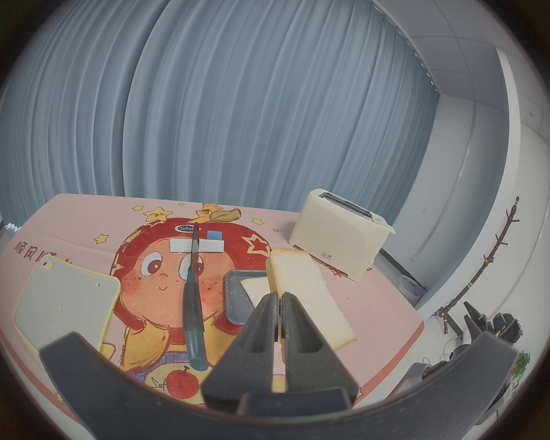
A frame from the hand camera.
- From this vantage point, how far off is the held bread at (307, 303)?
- Approximately 0.086 meters
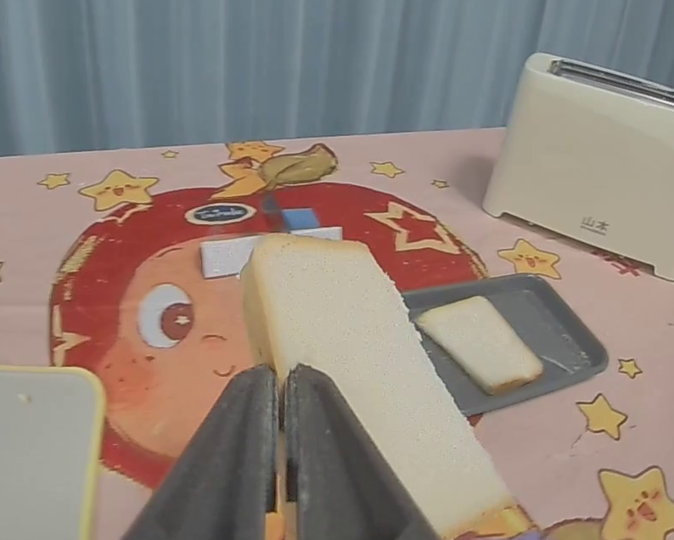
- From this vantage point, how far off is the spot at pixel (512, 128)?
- Approximately 0.416 meters
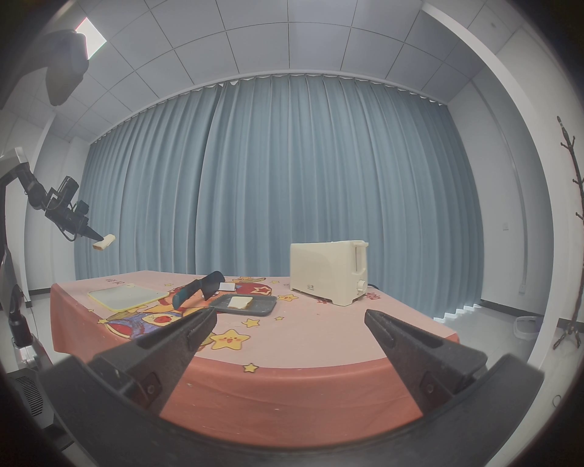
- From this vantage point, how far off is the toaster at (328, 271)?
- Approximately 0.394 meters
